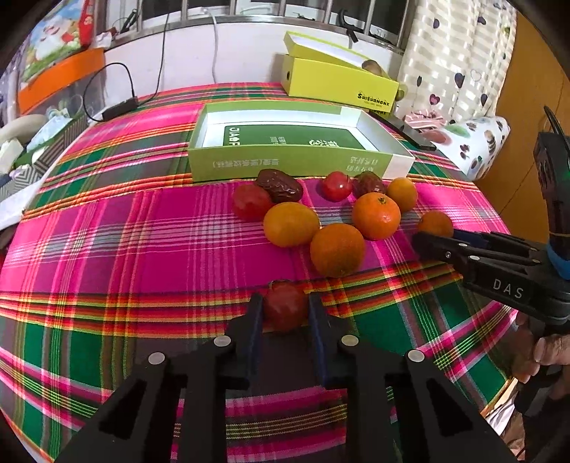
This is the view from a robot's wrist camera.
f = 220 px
(1) What's the camera's distance to the plaid tablecloth at 143,242?
Solution: 146 mm
(2) Depth estimate for the spot at 242,416, please.
Solution: 88 mm
(3) how about the small red tomato at 285,305, is it farther than 280 mm from the camera
Solution: no
(4) Out of the spot at 361,97 and the spot at 473,249, which one is the farther away?
Solution: the spot at 361,97
(5) whats closer to the camera the spot at 177,121 or the spot at 444,316
Solution: the spot at 444,316
(6) Say which is nearer to the lens: the spot at 397,331 or the spot at 238,328.
Solution: the spot at 238,328
(7) Give the 3D distance separating the plaid tablecloth at 143,242 and the spot at 473,249.
Solution: 238 mm
